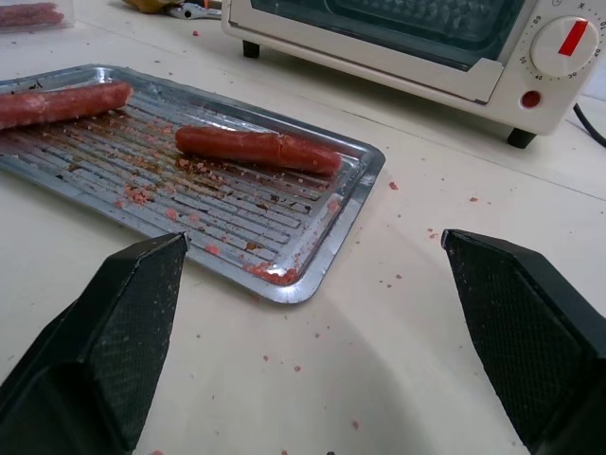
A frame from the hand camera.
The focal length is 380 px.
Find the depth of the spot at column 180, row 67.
376 mm

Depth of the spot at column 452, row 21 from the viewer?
321 mm

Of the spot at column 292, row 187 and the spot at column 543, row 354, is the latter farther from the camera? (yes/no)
no

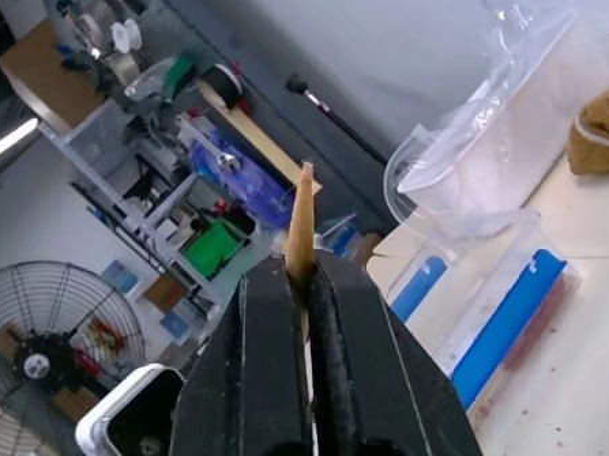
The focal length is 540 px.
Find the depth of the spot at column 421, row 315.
562 mm

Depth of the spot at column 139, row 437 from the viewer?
205 mm

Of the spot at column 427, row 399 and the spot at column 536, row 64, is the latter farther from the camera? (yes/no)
yes

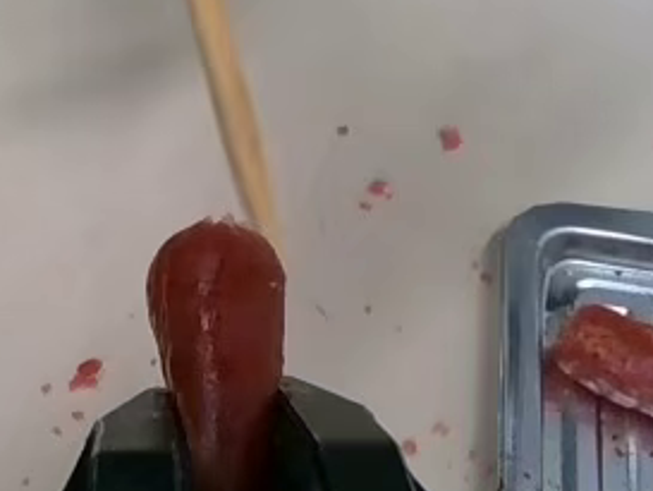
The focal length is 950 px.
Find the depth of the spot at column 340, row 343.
214 mm

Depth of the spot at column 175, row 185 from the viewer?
228 mm

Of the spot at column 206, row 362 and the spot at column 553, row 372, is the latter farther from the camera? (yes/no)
yes

